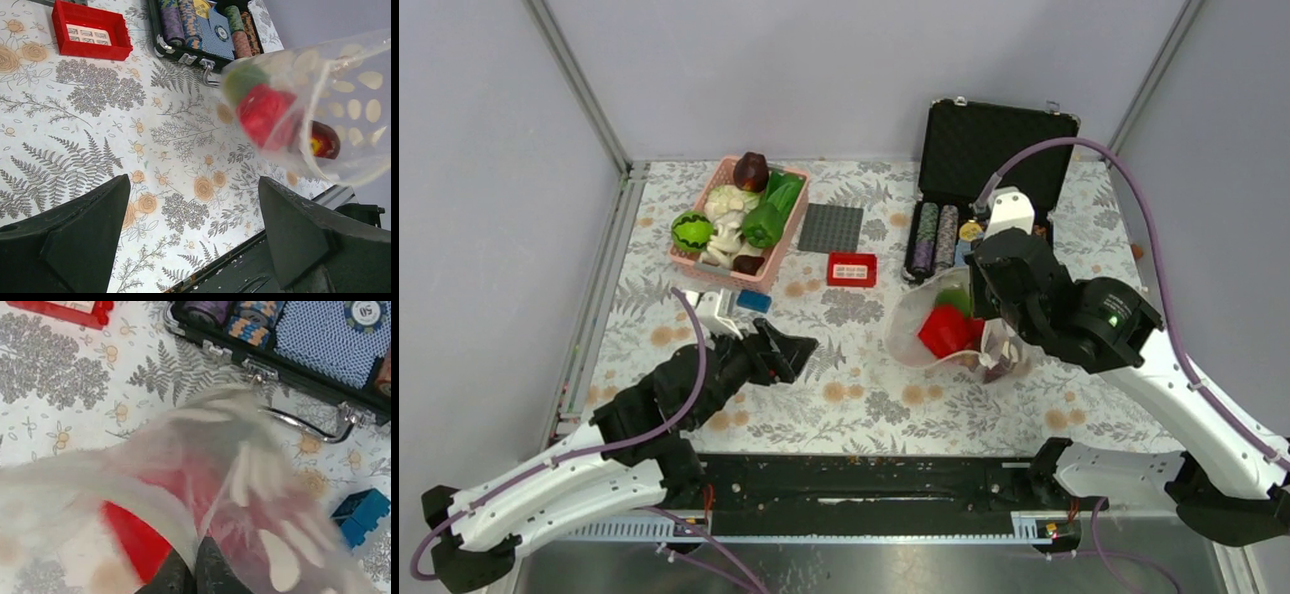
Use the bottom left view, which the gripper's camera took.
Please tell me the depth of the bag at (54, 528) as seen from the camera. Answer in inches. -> 17.6 in
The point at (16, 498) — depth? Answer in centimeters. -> 45.0 cm
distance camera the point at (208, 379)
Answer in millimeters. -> 476 mm
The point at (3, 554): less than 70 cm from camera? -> Yes
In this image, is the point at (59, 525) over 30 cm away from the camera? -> Yes
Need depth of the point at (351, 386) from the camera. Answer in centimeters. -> 43.5 cm
